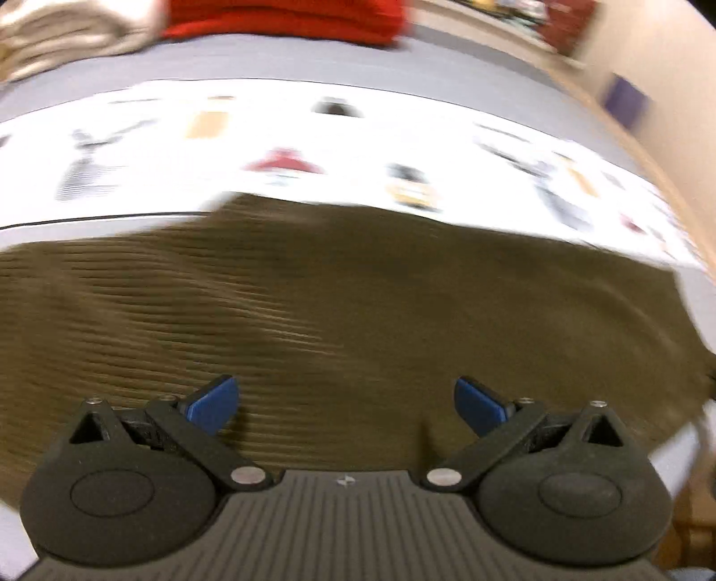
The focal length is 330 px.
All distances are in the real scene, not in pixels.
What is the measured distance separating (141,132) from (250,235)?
0.877 feet

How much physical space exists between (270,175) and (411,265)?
0.17 metres

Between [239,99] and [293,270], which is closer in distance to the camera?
[293,270]

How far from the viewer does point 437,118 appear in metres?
0.45

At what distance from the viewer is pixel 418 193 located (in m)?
0.33

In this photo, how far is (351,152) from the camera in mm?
347

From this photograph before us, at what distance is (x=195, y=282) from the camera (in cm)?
19.8

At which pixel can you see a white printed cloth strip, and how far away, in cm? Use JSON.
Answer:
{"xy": [339, 148], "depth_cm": 34.8}

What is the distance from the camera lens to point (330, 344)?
0.645 ft

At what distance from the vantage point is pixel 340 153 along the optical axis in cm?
34.2

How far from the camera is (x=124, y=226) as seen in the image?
0.788 ft

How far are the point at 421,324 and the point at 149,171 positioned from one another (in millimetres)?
301

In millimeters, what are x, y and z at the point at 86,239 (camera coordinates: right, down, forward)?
(-199, -46, 193)

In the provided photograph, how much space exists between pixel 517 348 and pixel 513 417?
0.16m

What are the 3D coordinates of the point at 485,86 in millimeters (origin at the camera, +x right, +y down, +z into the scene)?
(322, -501, 619)

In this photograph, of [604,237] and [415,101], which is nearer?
[604,237]

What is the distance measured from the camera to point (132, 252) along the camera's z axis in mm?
195

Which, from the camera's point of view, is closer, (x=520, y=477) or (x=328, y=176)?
(x=520, y=477)
